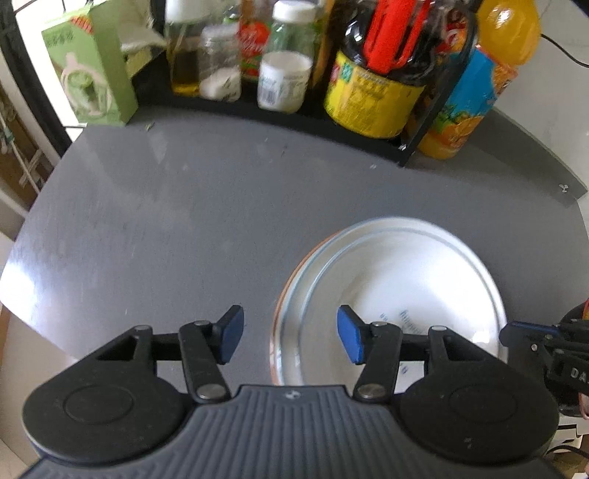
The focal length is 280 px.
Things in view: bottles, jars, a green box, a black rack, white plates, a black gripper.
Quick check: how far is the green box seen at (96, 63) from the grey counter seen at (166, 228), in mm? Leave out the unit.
209
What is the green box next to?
The green box is next to the black rack holding bottles and jars.
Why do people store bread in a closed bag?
A closed bag keeps the bread from drying out.
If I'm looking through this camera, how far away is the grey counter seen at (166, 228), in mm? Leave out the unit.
237
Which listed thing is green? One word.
Box
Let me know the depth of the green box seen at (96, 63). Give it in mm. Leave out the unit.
187
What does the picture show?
A black gripper is held over a grey surface with white plates, near a rack of bottles and jars.
